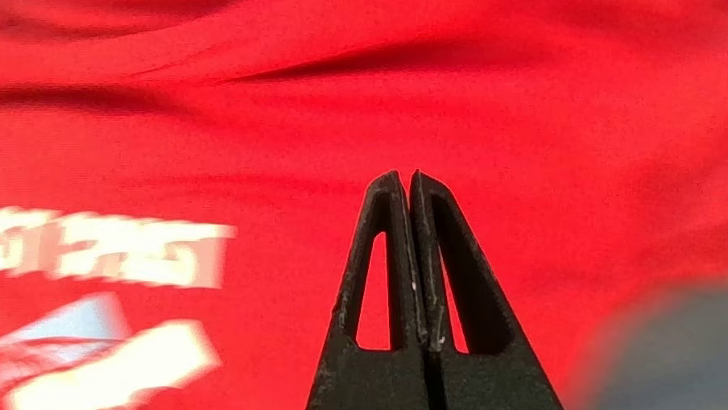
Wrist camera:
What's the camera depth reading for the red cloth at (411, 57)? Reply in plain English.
The red cloth at (411, 57) sits about 19.9 centimeters away.
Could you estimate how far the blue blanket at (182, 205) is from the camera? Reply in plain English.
This photo doesn't show any blue blanket.
